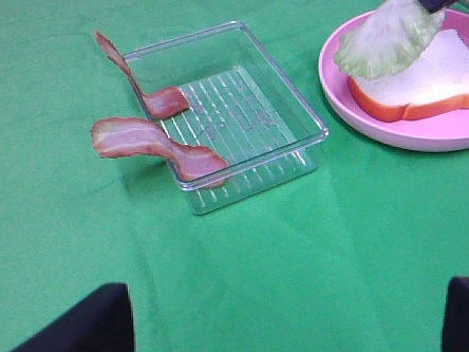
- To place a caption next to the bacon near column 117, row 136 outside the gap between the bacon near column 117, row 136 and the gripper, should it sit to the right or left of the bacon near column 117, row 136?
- left
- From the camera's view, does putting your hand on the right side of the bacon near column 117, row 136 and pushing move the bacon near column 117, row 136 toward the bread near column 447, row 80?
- no
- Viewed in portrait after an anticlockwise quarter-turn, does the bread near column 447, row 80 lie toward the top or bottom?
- top
